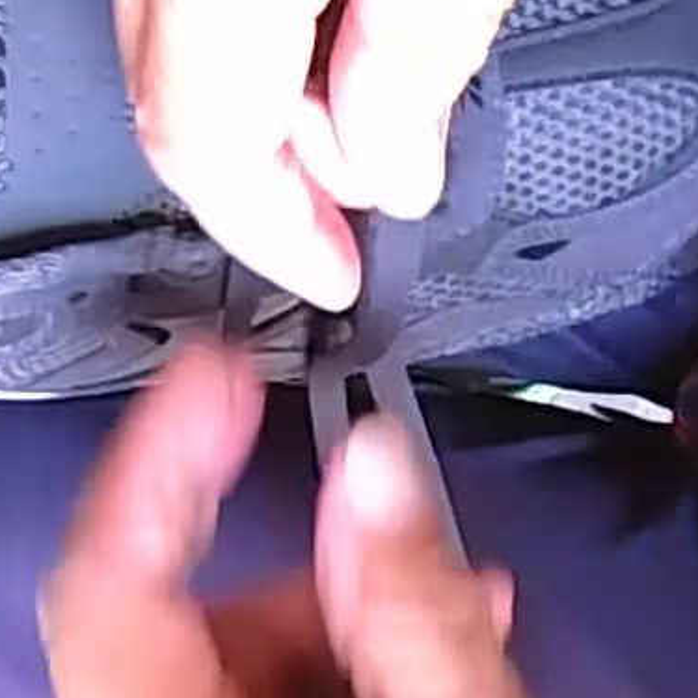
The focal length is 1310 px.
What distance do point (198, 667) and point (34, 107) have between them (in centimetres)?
11.5

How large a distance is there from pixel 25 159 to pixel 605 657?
0.186 m

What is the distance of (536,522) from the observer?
1.102 ft

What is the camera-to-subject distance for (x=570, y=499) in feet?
1.112

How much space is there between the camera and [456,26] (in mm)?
192

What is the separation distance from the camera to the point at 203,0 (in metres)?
0.169

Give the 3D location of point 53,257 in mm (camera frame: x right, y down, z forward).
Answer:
(-54, -17, 238)

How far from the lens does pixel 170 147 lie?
0.596 feet

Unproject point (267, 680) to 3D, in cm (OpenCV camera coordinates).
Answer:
(-1.3, 5.4, 21.7)

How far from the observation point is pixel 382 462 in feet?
0.655

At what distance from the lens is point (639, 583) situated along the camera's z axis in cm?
33.3

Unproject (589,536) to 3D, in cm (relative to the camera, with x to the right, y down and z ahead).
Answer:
(6.1, 4.8, 33.6)

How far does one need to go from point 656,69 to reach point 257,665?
0.473 ft

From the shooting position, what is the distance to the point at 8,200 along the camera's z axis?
247mm

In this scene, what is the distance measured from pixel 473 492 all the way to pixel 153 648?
16.3 cm

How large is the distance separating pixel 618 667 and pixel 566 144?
13.3cm

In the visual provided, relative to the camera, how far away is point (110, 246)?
24.1 cm
